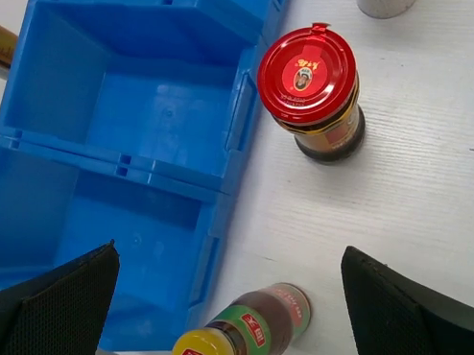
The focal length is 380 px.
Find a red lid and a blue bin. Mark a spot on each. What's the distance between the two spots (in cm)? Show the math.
Red lid: pixel (307, 72), depth ~ 24.5 cm
Blue bin: pixel (49, 204), depth ~ 44.7 cm
Offset in the image plane ~ 28.8 cm
Depth offset = 44.7 - 24.5 = 20.2 cm
Total distance = sqrt(offset in the image plane**2 + depth offset**2) = sqrt(28.8**2 + 20.2**2) = 35.2 cm
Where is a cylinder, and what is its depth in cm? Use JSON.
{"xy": [251, 333], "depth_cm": 22.8}
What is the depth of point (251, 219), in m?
0.393
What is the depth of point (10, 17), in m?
0.555
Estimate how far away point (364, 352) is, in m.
0.120
